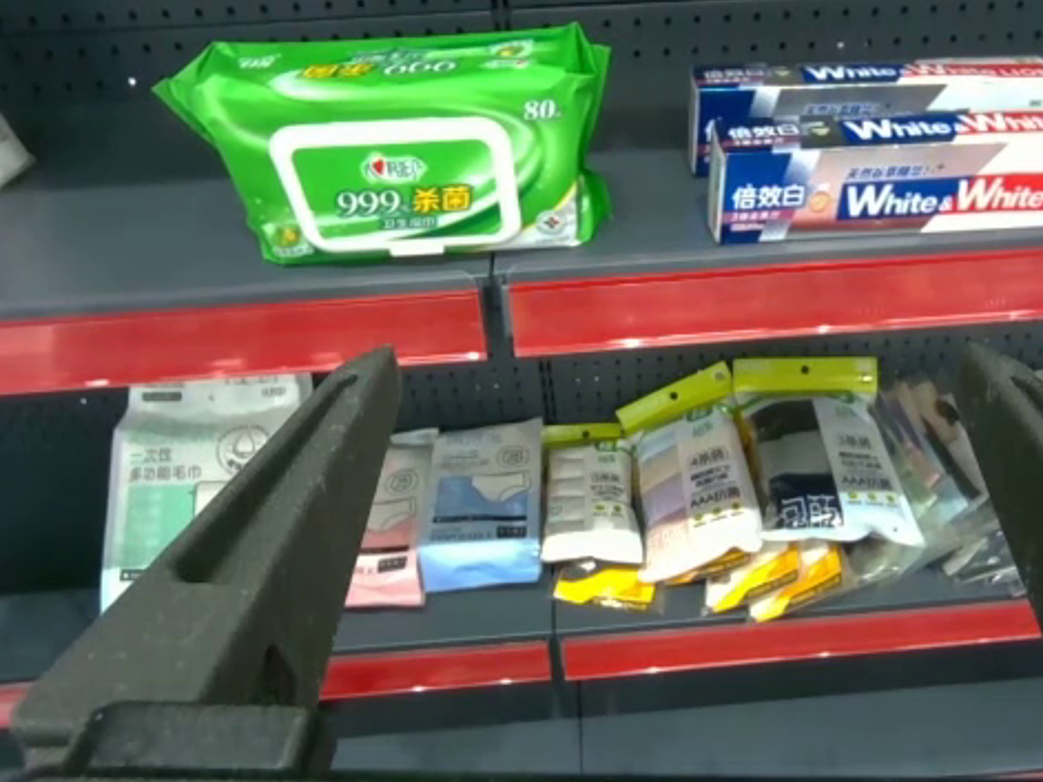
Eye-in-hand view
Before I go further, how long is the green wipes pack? 0.182 m.
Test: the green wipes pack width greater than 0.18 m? No.
